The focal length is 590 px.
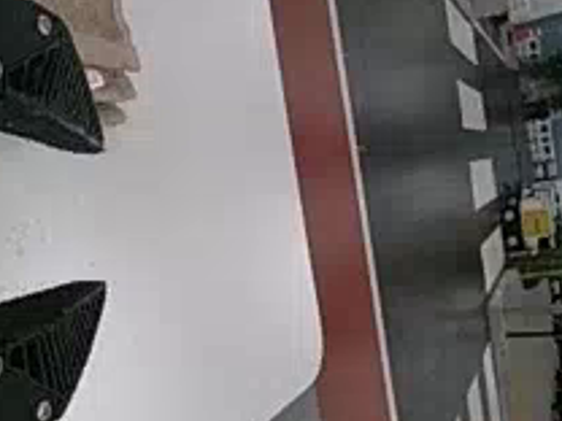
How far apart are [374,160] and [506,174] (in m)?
6.71

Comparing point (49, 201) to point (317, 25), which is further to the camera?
point (317, 25)

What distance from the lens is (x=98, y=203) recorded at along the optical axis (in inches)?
13.19

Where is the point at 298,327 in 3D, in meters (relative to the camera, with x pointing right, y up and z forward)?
(0.016, -0.105, 0.526)

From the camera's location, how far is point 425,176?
4573 mm

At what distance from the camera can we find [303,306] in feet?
1.77

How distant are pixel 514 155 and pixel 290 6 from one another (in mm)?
9282

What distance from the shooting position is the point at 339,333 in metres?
2.74

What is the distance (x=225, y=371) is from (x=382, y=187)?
3238mm

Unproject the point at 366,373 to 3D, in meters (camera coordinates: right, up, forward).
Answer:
(0.437, -0.835, 2.974)

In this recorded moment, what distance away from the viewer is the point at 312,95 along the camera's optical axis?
110.22 inches

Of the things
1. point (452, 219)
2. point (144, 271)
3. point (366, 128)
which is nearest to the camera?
point (144, 271)

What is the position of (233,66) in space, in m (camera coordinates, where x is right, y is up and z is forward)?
(-0.039, 0.120, 0.488)

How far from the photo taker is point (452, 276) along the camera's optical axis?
4.98m

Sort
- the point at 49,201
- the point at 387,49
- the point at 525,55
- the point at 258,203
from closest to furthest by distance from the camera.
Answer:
the point at 49,201 → the point at 258,203 → the point at 387,49 → the point at 525,55

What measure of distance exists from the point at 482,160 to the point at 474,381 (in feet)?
10.63

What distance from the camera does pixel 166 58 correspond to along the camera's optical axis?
414mm

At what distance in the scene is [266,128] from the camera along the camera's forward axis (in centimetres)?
52.2

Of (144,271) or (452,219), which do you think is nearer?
(144,271)

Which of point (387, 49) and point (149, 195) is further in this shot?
point (387, 49)

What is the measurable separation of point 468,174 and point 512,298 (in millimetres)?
2302

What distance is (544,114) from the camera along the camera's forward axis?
13.75 meters

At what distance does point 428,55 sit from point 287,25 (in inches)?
119.74
